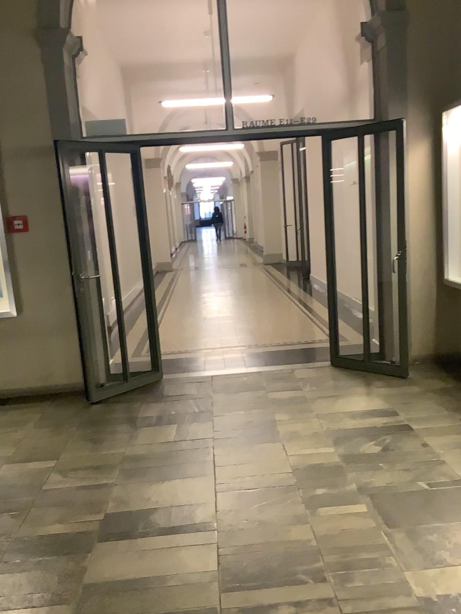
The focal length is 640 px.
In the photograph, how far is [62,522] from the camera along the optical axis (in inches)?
129

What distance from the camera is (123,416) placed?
4.92m

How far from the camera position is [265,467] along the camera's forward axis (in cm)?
378

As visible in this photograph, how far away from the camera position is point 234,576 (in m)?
2.67

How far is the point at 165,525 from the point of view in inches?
125

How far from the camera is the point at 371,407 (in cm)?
474

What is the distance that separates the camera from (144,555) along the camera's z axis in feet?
9.49

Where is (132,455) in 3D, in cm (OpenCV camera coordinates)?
(-63, 96, 411)

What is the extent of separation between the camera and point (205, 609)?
246cm

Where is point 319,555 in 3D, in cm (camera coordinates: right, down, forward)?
(39, 109, 278)

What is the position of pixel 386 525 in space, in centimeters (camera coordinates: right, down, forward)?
(74, 104, 299)

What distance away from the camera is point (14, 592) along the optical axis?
269cm
